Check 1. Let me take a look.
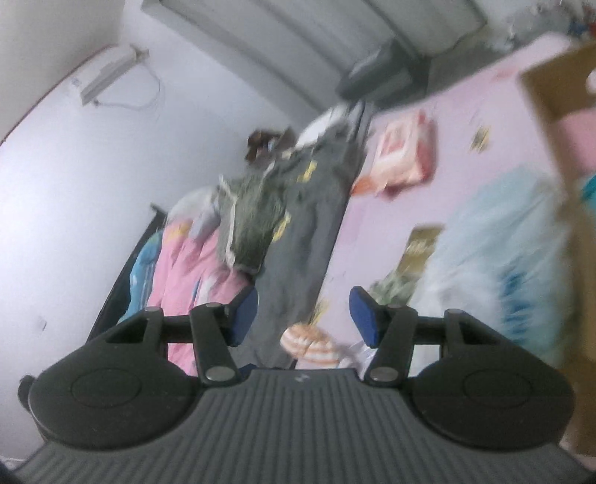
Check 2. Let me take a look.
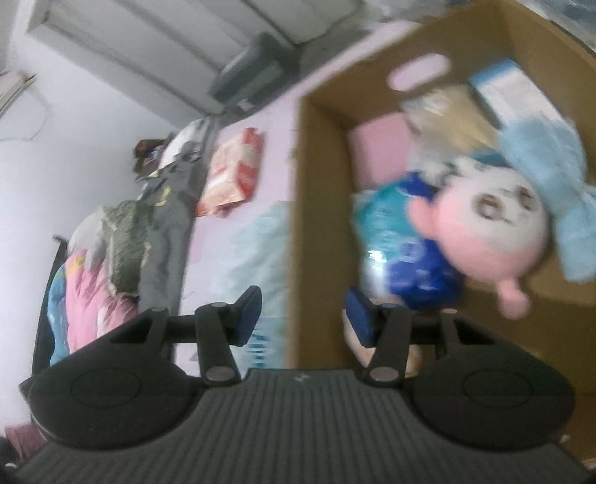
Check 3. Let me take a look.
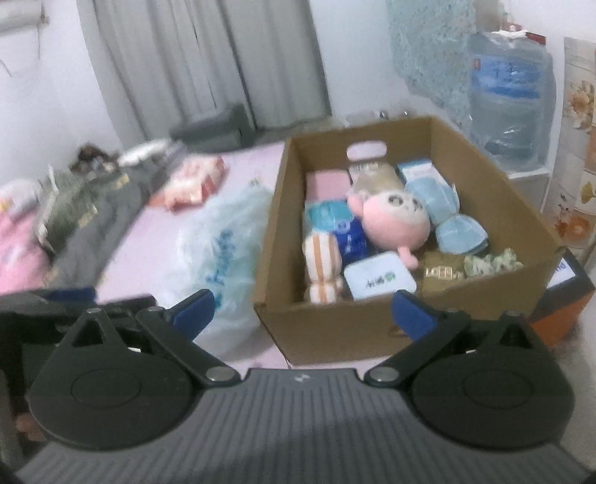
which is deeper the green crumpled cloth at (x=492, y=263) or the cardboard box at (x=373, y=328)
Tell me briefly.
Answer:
The green crumpled cloth is the farther one.
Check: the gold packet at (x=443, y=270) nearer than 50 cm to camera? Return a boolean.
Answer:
True
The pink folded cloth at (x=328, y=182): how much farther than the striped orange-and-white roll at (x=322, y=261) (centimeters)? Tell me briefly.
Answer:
Depth difference is 20 cm.
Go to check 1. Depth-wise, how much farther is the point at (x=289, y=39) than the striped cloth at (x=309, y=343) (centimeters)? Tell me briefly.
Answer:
About 178 cm.
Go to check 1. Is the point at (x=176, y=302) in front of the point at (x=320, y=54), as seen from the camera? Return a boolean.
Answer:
True
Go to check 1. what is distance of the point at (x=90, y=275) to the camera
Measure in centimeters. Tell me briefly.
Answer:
192 cm.
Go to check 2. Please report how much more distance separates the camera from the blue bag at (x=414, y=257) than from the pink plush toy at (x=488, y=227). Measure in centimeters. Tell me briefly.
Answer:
Roughly 6 cm.
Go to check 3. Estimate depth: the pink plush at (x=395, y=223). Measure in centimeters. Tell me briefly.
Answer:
Somewhere near 32 cm.
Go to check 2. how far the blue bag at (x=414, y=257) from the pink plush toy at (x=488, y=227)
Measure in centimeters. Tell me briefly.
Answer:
Approximately 7 cm.
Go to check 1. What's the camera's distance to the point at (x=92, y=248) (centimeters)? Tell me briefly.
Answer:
I'd say 197 cm.
